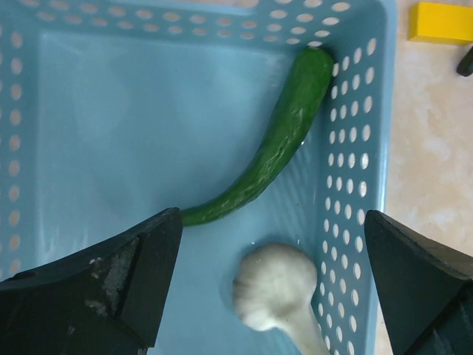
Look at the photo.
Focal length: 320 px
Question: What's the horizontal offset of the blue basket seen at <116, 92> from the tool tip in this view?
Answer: Left: 0.104m.

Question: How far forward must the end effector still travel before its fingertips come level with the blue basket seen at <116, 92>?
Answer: 0.099m.

